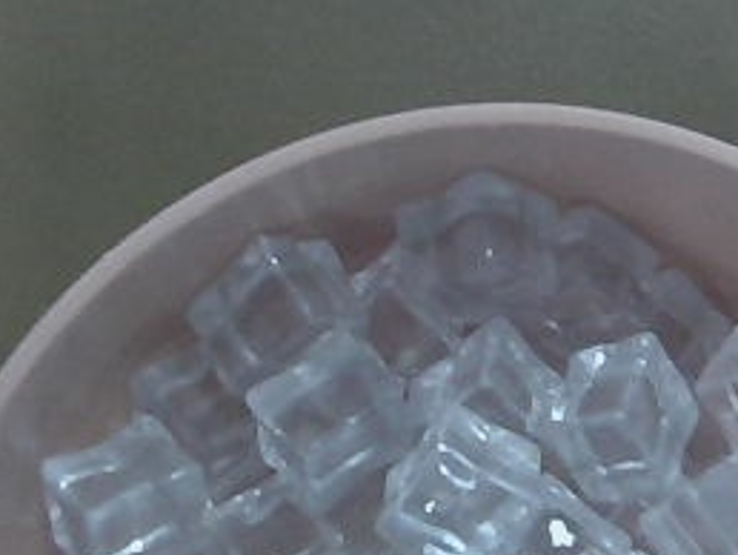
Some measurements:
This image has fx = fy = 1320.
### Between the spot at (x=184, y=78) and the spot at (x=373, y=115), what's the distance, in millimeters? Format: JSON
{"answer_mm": 44}

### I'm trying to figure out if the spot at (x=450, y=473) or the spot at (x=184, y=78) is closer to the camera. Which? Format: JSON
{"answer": "spot at (x=450, y=473)"}

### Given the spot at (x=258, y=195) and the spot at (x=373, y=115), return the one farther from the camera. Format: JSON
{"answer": "spot at (x=373, y=115)"}

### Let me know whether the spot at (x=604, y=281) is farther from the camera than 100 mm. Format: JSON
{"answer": true}

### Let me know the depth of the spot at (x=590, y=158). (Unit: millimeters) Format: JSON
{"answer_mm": 225}

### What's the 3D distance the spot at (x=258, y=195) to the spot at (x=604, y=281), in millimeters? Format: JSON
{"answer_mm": 71}

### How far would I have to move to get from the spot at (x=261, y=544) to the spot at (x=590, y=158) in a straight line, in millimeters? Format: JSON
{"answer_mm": 94}

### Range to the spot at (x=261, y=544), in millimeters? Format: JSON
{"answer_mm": 248}

